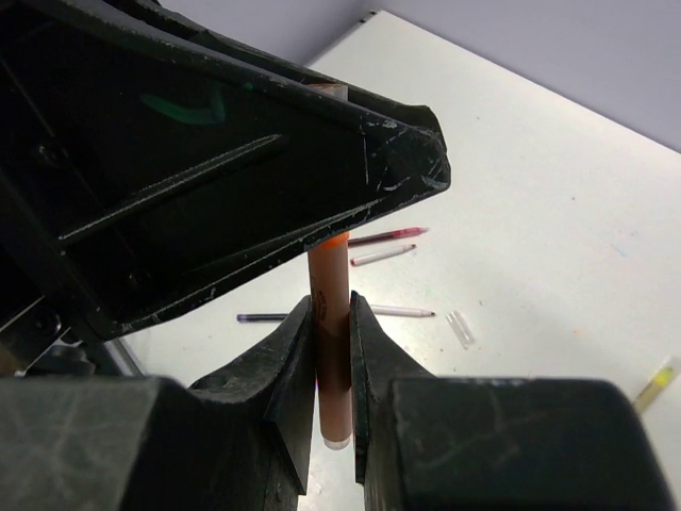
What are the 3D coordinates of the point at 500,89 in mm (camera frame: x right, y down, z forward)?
(238, -255, 650)

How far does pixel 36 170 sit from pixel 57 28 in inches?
1.05

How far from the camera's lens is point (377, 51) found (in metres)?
0.73

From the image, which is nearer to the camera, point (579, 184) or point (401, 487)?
point (401, 487)

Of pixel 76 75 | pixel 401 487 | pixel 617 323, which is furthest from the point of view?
pixel 617 323

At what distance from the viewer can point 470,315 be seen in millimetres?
502

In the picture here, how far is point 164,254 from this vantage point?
9.7cm

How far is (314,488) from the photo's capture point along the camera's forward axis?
0.45 m

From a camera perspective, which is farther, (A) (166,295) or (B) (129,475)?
(A) (166,295)

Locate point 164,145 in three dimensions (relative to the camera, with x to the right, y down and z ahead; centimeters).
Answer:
(-3.8, -2.2, 8.6)

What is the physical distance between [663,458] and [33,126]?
1.785 ft

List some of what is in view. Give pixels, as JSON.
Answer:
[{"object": "clear cap", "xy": [460, 327]}]

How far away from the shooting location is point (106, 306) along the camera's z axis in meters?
0.09

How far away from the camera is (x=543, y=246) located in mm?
525

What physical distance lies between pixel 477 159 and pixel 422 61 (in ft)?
0.74

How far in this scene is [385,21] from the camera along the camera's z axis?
2.515 feet

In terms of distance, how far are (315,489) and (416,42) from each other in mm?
702

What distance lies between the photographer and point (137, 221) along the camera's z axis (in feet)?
0.30
